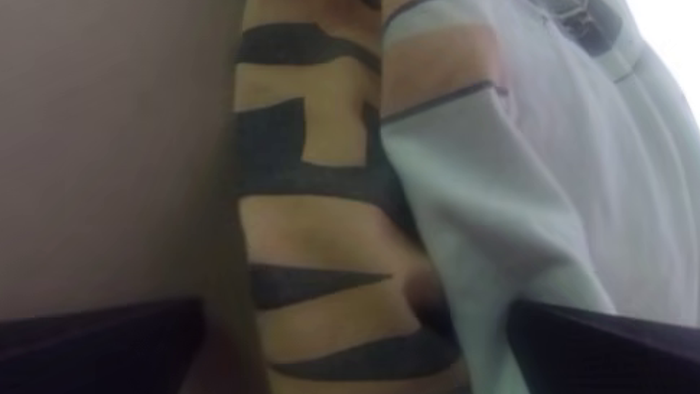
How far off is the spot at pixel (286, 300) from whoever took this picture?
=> approximately 95 mm
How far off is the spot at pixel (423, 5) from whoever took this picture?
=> approximately 105 mm
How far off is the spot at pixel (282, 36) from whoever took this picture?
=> approximately 110 mm
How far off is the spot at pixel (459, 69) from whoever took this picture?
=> approximately 101 mm
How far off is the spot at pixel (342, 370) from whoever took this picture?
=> approximately 91 mm
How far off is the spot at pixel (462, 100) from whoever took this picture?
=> approximately 101 mm
